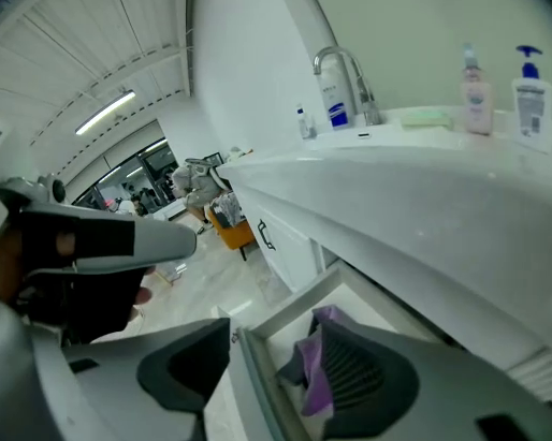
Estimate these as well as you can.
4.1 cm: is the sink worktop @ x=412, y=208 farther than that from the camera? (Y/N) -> Y
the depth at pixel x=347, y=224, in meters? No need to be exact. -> 0.10 m
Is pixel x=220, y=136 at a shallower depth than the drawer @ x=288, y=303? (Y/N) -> N
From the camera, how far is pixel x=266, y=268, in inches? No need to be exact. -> 46 in
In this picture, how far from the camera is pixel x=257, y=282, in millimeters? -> 1094 mm
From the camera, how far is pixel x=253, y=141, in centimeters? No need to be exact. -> 151 cm
